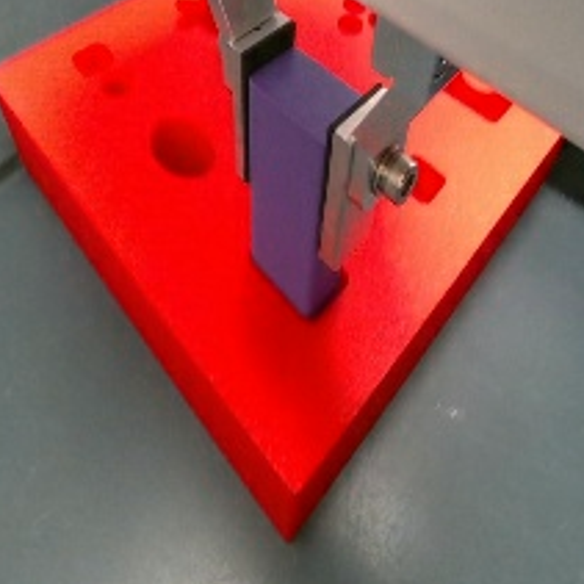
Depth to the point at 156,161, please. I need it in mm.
Roughly 197 millimetres from the viewpoint.

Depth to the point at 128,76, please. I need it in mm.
Roughly 227 millimetres from the viewpoint.

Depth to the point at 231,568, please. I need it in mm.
Roughly 168 millimetres from the viewpoint.

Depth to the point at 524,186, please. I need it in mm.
Roughly 211 millimetres from the viewpoint.

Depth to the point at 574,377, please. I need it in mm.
Roughly 219 millimetres from the viewpoint.

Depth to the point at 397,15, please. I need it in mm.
Roughly 69 millimetres from the viewpoint.

